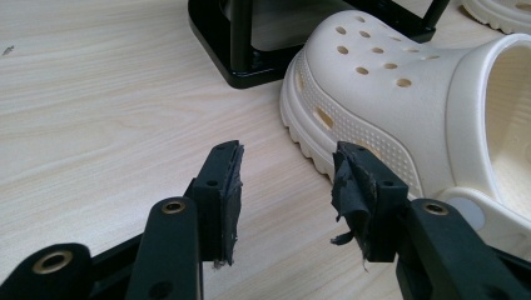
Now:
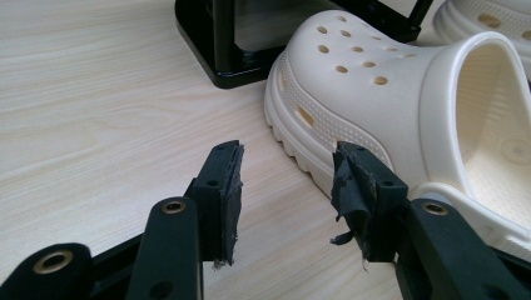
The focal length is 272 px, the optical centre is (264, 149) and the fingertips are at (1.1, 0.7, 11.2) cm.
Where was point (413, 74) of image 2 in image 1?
[438, 77]
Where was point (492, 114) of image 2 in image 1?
[517, 117]
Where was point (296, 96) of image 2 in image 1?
[314, 97]
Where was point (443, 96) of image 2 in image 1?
[472, 100]
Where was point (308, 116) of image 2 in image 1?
[327, 118]
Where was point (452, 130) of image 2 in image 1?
[481, 134]
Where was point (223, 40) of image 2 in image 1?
[240, 40]
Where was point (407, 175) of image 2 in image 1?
[432, 179]
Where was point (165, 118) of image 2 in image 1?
[181, 117]
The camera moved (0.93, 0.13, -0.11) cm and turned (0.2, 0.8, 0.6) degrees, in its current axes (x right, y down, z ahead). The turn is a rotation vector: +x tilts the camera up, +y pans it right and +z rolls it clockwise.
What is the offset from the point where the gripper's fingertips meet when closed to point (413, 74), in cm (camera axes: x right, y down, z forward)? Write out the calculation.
Same point in image 1: (438, 77)
Lens distortion: small
Without the rotation = (438, 77) rotated by (-0.2, -0.8, -0.6) degrees = (432, 77)
Shift in x = 432 - 413 = 19 px
Pixels from centre = 432 - 264 = 168 px
Depth = (focal length * move right - pixels from centre * move ahead) / shift = (272 * 0.93 - 168 * (-0.11)) / 19 = (252.96 - (-18.48)) / 19 = 271.44 / 19 = 14.3 cm
Right of the camera = (x - centre x) * depth / focal length = (413 - 264) * 14.3 / 272 = 7.8 cm
Down from the camera = (y - centre y) * depth / focal length = (74 - 149) * 14.3 / 272 = -3.9 cm
From the fingertips = (right, down, depth) - fingertips = (7.8, -3.9, 14.3) - (1.1, 0.7, 11.2) = (6.7, -4.6, 3.1) cm
Between the fingers? no
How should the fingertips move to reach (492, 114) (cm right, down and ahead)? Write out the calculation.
Same point in image 1: (517, 117)
Lens distortion: small
Without the rotation = (517, 117) rotated by (-0.2, -0.8, -0.6) degrees = (510, 116)
Shift in x = 510 - 492 = 18 px
Pixels from centre = 510 - 264 = 246 px
Depth = (focal length * move right - pixels from centre * move ahead) / shift = (272 * 0.93 - 246 * (-0.11)) / 18 = (252.96 - (-27.06)) / 18 = 280.02 / 18 = 15.6 cm
Right of the camera ~ 13.3 cm
Down from the camera ~ -2.0 cm
From the fingertips = (right, down, depth) - fingertips = (13.3, -2.0, 15.6) - (1.1, 0.7, 11.2) = (12.2, -2.7, 4.4) cm
Between the fingers? no
